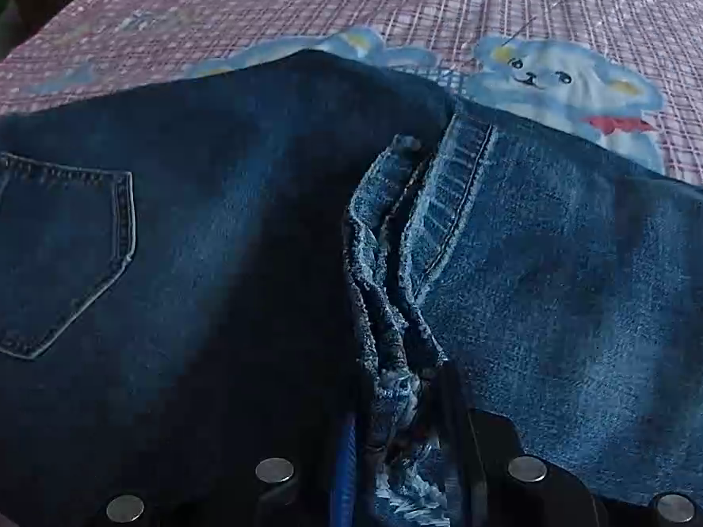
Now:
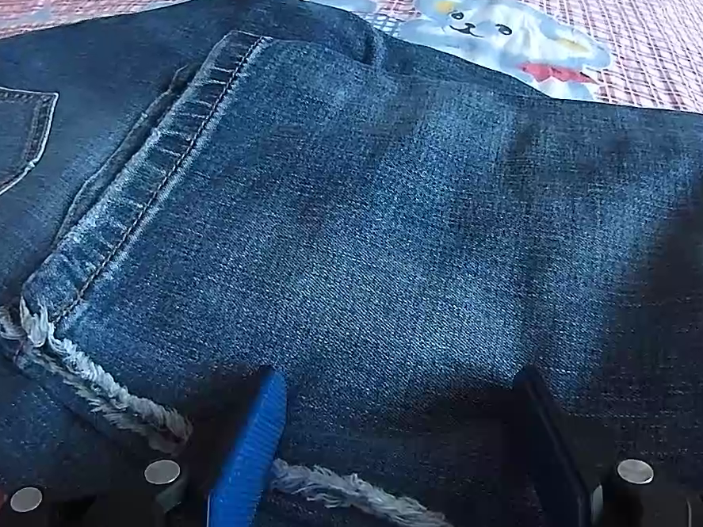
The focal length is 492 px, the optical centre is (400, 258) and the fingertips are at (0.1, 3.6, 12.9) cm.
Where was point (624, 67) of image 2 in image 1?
[675, 106]
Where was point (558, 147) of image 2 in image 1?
[670, 233]
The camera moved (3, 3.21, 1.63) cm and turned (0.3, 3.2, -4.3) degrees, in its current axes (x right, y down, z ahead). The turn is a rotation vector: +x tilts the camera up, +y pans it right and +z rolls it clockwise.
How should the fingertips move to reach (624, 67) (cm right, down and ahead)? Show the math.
In image 1: (675, 106)
Lens distortion: too large to triangulate
Depth by eye ≈ 24.9 cm
Right of the camera ≈ 13.0 cm
Down from the camera ≈ -11.1 cm
From the fingertips = (right, down, depth) - fingertips = (13.0, -11.1, 24.9) - (0.1, 3.6, 12.9) = (12.9, -14.7, 12.0) cm
Between the fingers? no
